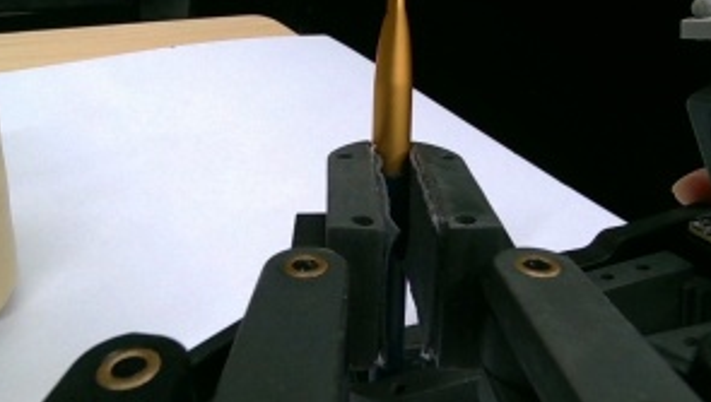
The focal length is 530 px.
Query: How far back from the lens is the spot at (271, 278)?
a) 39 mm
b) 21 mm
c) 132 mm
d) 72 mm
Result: d)
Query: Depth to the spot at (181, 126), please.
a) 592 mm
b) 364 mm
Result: b)
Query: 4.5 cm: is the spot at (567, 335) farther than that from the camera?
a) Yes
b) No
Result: a)
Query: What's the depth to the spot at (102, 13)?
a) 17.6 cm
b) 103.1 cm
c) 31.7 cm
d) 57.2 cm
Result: b)
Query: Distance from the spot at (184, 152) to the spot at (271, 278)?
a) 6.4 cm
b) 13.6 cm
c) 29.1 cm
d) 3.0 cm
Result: c)
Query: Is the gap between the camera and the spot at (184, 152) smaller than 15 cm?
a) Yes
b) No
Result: b)
